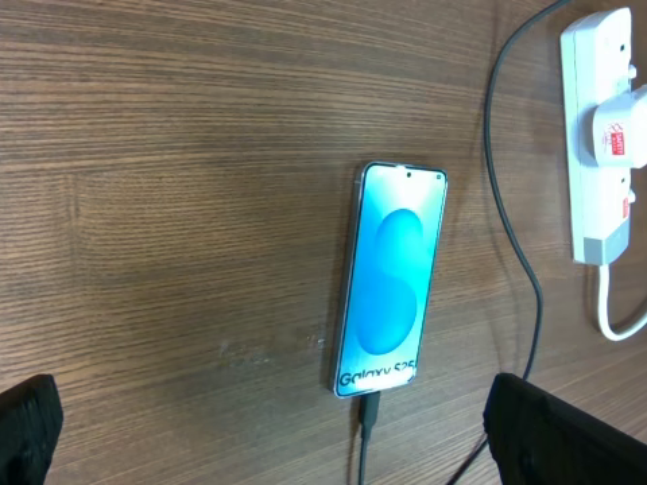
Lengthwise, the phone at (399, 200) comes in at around 14.6 cm.
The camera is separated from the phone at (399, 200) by 26.2 cm.
